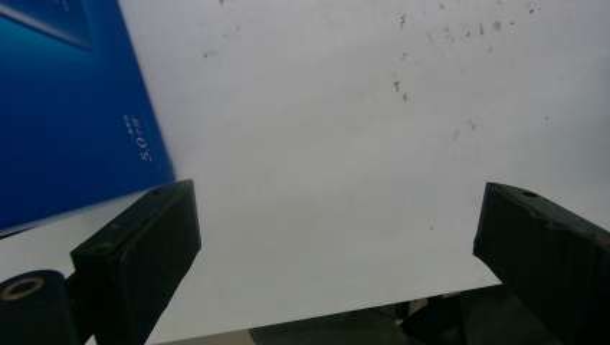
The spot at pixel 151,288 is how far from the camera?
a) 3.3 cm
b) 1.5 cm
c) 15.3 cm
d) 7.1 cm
d
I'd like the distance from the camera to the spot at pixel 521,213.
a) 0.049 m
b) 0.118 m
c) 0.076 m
c
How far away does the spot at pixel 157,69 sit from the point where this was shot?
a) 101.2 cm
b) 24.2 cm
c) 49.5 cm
b
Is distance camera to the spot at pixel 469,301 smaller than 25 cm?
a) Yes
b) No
b
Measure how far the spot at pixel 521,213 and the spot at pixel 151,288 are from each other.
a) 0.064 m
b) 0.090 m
b
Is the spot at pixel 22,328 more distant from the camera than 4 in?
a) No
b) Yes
a
